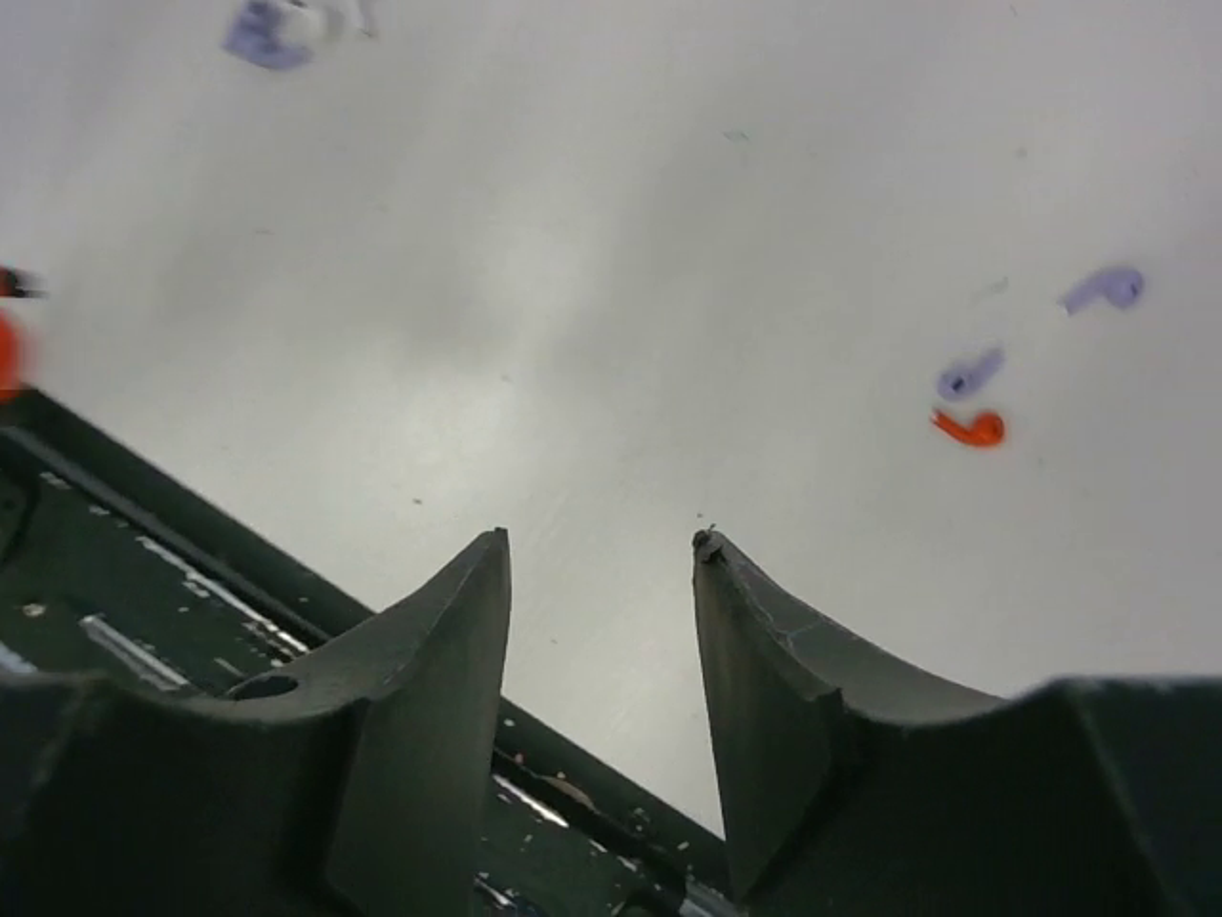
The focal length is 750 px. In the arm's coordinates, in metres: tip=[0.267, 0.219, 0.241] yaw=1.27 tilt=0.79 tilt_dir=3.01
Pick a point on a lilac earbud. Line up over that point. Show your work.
Lilac earbud: at (1121, 285)
Going straight down, the gripper lands at: (679, 443)
Offset right in the picture ≈ 0.194 m
Offset up in the picture ≈ 0.074 m
Picture right, in the arm's axes = (cos(yaw), sin(yaw)) = (cos(1.27), sin(1.27)) = (0.296, 0.955)
Picture up, in the arm's axes = (-sin(yaw), cos(yaw)) = (-0.955, 0.296)
Move = offset right × picture right + offset up × picture up = 0.194 × (0.296, 0.955) + 0.074 × (-0.955, 0.296) = (-0.013, 0.207) m
Target = tip + move = (0.267, 0.219) + (-0.013, 0.207) = (0.254, 0.426) m
Distance to move = √((-0.013)² + 0.207²) = 0.207 m
Lined up to begin with (within 0.02 m)? 0.207 ≥ 0.02, so no
